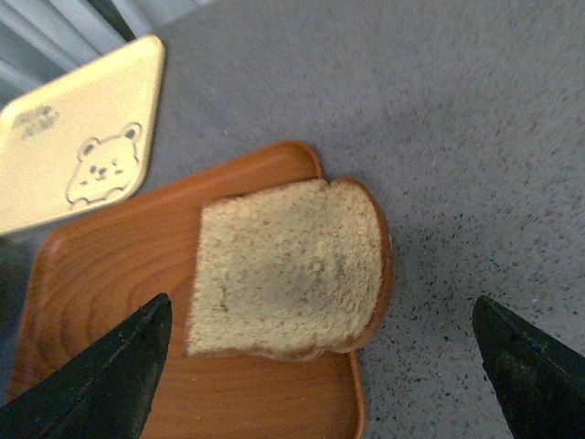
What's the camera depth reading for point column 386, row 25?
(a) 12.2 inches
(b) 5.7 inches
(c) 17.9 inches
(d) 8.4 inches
a

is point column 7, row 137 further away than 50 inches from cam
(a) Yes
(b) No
b

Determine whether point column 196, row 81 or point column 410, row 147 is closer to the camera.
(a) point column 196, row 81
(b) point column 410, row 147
b

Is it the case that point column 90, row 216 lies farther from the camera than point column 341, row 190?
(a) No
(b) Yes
b

